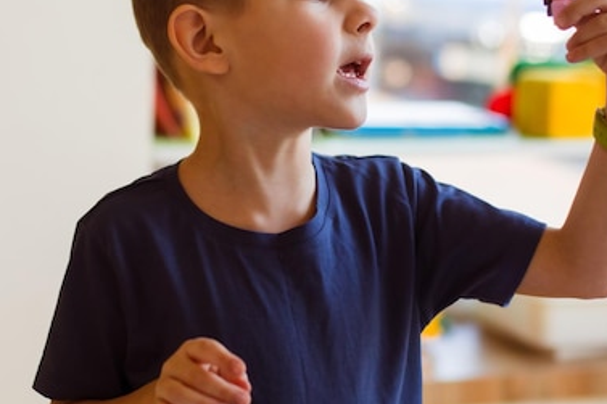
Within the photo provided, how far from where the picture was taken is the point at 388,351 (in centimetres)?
118

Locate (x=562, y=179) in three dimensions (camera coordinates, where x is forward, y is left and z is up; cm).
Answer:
(294, -53, 5)

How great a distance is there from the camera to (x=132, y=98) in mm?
2205

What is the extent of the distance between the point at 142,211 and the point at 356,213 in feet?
0.59

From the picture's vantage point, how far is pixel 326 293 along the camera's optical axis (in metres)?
1.14

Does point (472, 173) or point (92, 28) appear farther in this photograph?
point (472, 173)

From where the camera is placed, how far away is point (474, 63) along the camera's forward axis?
281 centimetres

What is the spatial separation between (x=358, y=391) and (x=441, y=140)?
1364 mm

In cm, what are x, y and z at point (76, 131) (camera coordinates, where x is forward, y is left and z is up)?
(219, 35, 11)

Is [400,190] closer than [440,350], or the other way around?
[400,190]

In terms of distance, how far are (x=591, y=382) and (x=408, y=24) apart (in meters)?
0.75

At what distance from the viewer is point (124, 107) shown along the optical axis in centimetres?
221

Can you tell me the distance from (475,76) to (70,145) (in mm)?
952

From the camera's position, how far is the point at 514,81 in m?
2.65

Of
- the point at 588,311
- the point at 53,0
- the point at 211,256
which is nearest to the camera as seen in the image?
the point at 211,256

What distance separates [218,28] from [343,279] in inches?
8.9

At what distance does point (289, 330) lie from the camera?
1.12m

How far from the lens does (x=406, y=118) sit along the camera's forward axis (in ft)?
8.35

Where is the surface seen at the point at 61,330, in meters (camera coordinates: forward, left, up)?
(1.11, 0.19, -0.10)

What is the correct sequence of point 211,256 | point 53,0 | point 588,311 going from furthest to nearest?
point 588,311, point 53,0, point 211,256

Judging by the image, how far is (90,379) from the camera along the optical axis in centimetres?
111

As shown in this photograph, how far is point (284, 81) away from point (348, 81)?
0.17ft

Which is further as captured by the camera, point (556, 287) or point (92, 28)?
point (92, 28)
